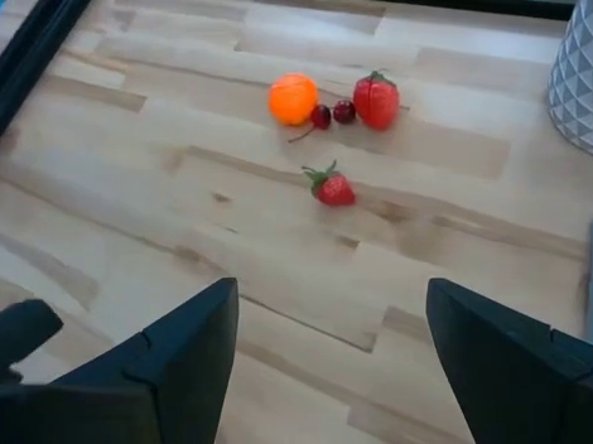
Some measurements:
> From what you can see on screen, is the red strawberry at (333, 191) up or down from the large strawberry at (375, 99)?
Down.
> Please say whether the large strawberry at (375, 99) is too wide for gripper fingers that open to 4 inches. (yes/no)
No.
